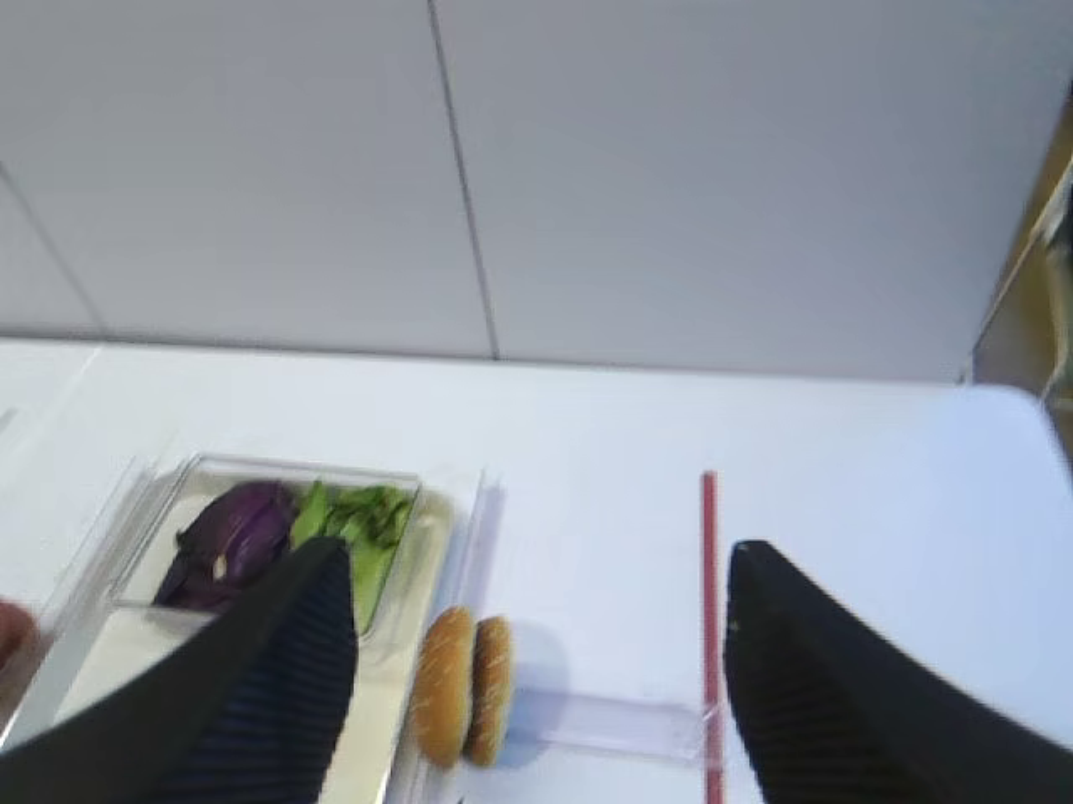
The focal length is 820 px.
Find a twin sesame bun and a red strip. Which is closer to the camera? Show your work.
Twin sesame bun: at (460, 702), depth ≈ 44.4 cm
Red strip: at (713, 752), depth ≈ 50.7 cm
Compare the depths: 44.4 < 50.7
Closer to the camera: twin sesame bun
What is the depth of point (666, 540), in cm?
61.7
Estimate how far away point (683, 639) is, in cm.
56.0
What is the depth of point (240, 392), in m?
0.76
